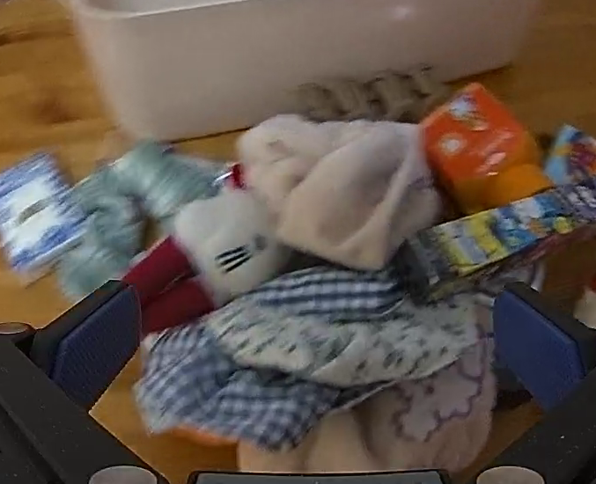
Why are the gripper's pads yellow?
The gripper's pads are blue, not yellow.
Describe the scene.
A pile of fabric items, a plush toy and colourful packages lies on a wooden surface. A pale plastic tub sits behind the pile, and dark gripper fingers with blue pads reach in from the lower corners. The picture is somewhat blurry.
Which has more distance from the camera: the spot at [224, 245] or the point at [11, 275]?
The point at [11, 275].
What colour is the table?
Warm brown
What's the distance from my viewpoint to the blue-and-white packet at [25, 206] in centimeters?
38 cm.
